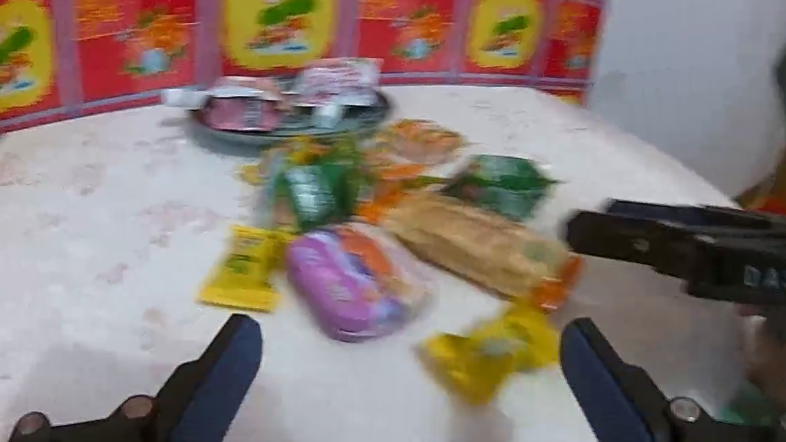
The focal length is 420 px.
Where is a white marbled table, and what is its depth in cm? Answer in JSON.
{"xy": [82, 251], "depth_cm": 16.8}
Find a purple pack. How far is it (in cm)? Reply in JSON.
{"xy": [350, 286], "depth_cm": 16.1}
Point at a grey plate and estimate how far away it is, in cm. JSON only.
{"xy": [240, 138], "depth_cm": 26.9}
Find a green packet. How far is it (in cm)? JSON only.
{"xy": [498, 186], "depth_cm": 22.3}
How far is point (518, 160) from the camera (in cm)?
23.4
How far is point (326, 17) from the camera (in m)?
0.402
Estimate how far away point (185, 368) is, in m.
0.079
